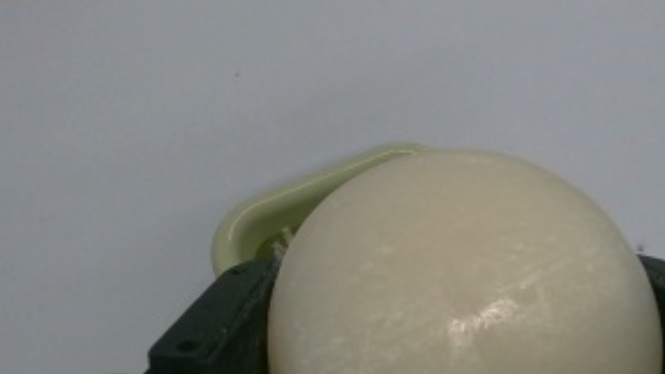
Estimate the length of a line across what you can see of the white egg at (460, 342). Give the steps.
Real size ≈ 6.2 cm
Opposite edges: (269, 342), (659, 342)
Size in pixels = 659 - 269 = 390 px
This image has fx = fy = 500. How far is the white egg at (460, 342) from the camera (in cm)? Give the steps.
Distance from the camera = focal length · real size / size in pixels = 500 · 6.2 / 390 = 7.9 cm
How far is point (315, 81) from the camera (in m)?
0.225
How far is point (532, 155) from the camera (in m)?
0.211
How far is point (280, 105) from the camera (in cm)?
21.9
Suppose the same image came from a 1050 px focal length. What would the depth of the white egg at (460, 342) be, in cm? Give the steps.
Distance from the camera = focal length · real size / size in pixels = 1050 · 6.2 / 390 = 16.7 cm
